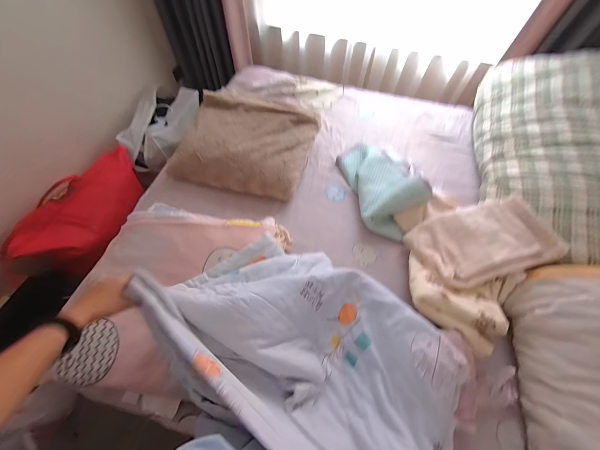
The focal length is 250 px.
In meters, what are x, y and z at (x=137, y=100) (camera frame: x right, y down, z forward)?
(-1.012, -0.773, 1.583)

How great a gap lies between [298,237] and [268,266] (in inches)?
12.47

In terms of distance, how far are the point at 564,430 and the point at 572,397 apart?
0.090 m

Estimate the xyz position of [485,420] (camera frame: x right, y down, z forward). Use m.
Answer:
(0.569, 0.599, 0.779)

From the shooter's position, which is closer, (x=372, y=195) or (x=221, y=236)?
(x=221, y=236)

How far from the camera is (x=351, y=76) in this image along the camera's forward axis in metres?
1.843

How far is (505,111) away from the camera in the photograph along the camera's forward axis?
120.3 cm

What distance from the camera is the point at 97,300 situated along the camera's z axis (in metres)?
0.465

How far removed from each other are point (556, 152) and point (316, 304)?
3.576 ft

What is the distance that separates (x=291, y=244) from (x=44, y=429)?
4.420 feet

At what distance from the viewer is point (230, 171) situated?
109.9cm

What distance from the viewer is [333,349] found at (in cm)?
76.9

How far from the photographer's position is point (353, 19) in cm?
160.9

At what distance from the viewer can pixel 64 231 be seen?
116.0 cm

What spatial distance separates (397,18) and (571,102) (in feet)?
3.435

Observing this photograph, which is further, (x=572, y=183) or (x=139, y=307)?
(x=572, y=183)

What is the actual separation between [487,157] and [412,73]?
0.914m

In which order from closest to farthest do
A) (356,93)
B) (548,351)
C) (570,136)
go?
1. (548,351)
2. (570,136)
3. (356,93)

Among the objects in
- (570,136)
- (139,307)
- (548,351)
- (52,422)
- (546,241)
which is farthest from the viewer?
(52,422)

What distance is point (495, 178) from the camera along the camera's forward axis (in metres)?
1.073

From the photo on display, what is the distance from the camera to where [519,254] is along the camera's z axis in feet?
2.899

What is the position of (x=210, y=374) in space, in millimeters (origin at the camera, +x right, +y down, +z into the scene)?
(-163, 273, 463)

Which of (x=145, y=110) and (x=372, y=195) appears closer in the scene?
(x=372, y=195)
